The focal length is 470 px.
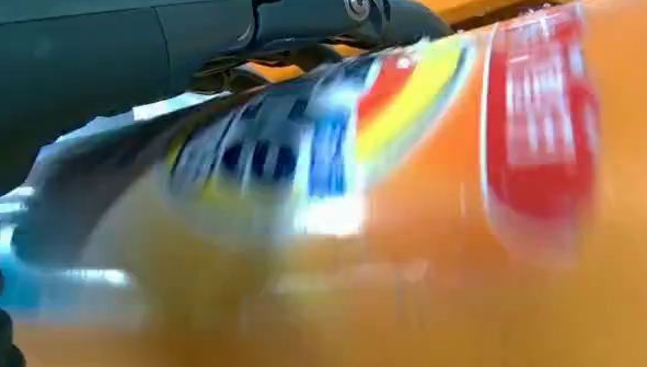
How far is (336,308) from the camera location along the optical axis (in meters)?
0.083

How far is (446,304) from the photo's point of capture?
0.251ft

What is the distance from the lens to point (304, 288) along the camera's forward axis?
84 mm

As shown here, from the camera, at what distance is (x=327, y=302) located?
3.27 inches

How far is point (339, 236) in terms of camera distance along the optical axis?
82 mm

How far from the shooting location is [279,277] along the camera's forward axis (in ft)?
0.284

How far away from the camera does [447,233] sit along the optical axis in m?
0.076

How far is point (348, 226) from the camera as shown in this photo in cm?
8.2
